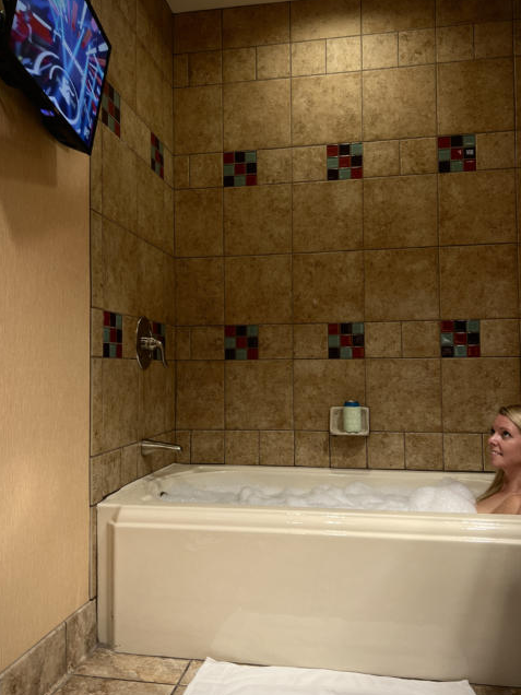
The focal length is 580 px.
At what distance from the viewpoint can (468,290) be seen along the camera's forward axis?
113 inches

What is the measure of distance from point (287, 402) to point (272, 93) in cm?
163

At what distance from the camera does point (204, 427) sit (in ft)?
10.1

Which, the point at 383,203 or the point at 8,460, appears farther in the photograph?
the point at 383,203

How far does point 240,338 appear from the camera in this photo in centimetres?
307

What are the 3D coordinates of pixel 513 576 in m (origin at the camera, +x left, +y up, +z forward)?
(-0.81, -0.73, 1.87)

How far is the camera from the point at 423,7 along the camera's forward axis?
292 centimetres

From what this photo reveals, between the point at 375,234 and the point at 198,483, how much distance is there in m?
1.53

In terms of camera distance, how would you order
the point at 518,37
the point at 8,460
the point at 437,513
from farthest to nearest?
the point at 518,37
the point at 437,513
the point at 8,460

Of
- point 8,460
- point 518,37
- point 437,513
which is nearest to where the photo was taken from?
point 8,460

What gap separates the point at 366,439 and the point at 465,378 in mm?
575

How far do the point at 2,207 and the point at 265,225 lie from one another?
161 cm

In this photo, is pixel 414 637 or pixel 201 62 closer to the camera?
pixel 414 637

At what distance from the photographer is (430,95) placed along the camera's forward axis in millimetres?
2907

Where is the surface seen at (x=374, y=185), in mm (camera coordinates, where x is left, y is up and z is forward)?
(-579, 826, 2948)

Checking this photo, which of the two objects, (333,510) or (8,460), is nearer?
(8,460)

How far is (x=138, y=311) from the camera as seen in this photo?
2591 millimetres

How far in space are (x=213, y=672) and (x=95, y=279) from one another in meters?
1.43

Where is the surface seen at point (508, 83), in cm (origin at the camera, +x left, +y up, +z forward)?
(-123, 131, 286)

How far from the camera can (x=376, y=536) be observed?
1950mm

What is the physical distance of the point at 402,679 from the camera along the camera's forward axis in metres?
1.90

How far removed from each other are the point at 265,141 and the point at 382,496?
1886mm

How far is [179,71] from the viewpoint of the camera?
10.4ft
